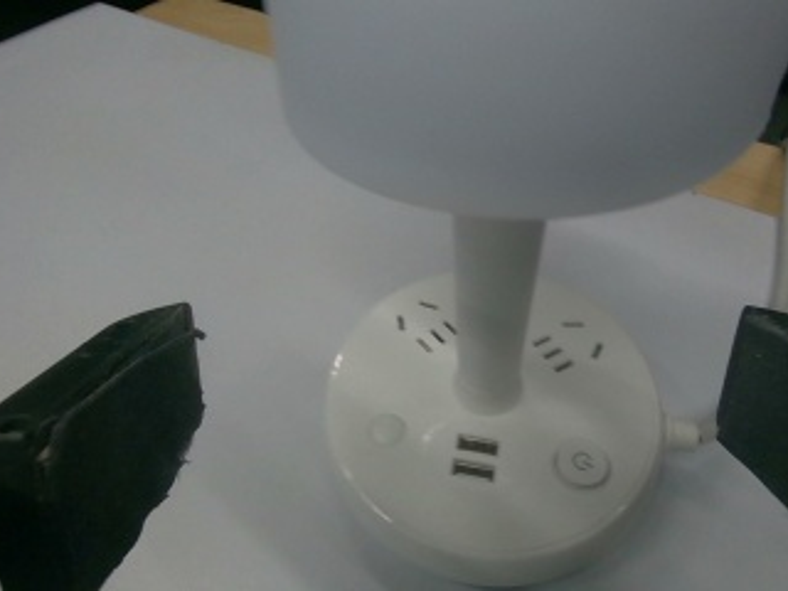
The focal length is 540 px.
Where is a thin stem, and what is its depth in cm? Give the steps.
Position in the image: (491, 306)
Edges: (456, 315), (528, 315)
Size in the image = 528 - 456 = 72 px
Actual size ≈ 2.0 cm
Distance = focal length × actual size / size in the image = 540 × 2.0 / 72 = 15.0 cm
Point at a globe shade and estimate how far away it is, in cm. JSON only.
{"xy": [535, 84], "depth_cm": 7.0}
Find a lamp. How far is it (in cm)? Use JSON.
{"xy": [493, 370], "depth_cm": 16.5}
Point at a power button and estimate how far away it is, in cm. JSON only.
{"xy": [582, 466], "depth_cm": 16.5}
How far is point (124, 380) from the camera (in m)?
0.067
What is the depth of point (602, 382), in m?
0.185
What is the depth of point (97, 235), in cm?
30.5
